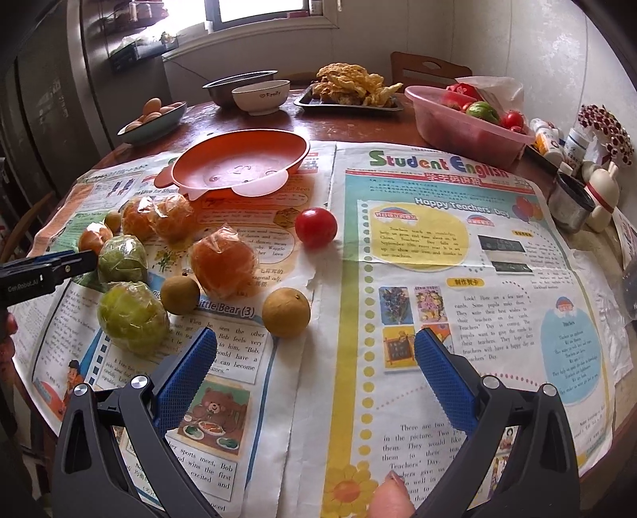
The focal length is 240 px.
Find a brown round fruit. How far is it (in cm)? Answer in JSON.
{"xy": [286, 313], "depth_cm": 11.8}
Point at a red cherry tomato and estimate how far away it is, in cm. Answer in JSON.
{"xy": [315, 227], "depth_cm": 15.7}
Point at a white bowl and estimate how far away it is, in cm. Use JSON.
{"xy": [261, 96], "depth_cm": 35.0}
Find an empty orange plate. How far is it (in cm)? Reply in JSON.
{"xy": [239, 159], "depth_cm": 26.0}
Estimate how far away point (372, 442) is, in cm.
9.3
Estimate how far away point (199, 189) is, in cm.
18.5
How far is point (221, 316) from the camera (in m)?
0.140
